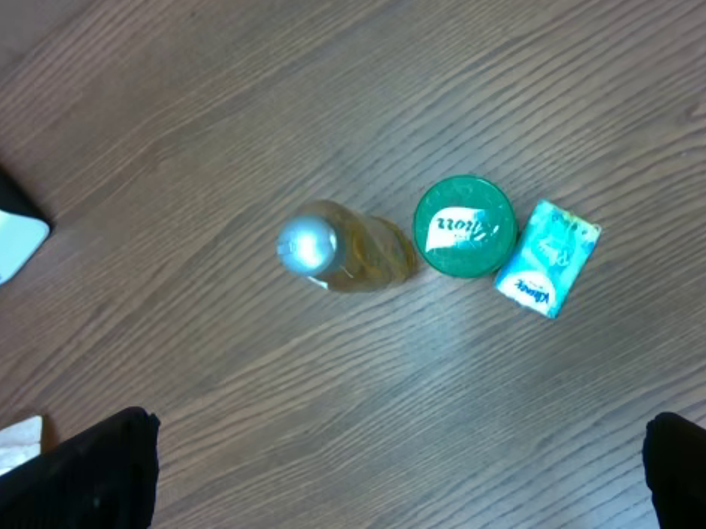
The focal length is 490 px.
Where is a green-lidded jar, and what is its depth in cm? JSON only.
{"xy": [465, 221], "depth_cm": 29.7}
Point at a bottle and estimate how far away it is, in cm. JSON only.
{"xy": [343, 247], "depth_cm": 24.0}
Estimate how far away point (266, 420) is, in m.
0.42
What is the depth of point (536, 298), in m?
0.35
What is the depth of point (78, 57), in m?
0.45
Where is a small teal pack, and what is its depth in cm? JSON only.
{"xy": [539, 274], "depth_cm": 34.7}
